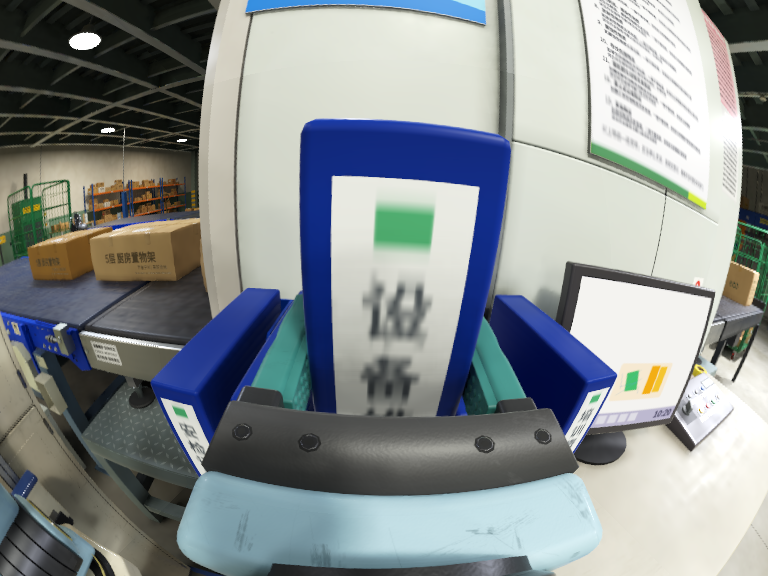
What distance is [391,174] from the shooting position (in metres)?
0.066

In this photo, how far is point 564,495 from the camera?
3.9 cm

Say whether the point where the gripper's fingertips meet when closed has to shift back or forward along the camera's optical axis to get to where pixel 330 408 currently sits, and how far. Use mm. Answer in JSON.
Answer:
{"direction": "back", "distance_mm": 71}

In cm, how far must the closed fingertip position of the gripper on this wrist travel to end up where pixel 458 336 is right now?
8.8

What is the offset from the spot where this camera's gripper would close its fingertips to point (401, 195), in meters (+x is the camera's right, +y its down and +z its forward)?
(0.003, -0.018, -0.101)

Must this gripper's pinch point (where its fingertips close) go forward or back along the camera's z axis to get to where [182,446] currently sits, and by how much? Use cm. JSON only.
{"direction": "forward", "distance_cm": 3.9}

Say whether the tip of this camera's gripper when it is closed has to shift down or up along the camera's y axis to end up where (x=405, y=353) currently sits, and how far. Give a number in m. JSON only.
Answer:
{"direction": "down", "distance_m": 0.024}

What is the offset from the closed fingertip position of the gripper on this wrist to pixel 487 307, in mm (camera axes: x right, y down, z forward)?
(177, 38, 311)

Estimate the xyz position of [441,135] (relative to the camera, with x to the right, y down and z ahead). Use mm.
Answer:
(14, -36, 62)

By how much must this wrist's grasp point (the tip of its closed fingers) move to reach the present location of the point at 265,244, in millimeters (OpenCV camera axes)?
(-190, -65, 265)

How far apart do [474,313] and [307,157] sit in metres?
0.062

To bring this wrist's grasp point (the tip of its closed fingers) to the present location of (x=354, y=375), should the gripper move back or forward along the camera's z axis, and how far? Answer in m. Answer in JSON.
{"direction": "back", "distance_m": 0.079}

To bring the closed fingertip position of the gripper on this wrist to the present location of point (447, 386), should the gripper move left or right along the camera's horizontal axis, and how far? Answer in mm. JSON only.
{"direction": "right", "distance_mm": 20}

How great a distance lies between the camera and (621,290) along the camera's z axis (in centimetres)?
36.9

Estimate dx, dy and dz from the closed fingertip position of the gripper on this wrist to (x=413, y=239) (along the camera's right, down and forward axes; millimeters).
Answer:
(6, -8, -96)

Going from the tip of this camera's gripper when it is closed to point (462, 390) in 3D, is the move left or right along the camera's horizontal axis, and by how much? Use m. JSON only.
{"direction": "right", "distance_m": 0.026}

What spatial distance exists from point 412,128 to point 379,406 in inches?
3.41

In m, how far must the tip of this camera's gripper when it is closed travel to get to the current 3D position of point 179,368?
0.199

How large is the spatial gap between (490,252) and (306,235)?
0.049 metres

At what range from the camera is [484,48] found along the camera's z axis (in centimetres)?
34.5
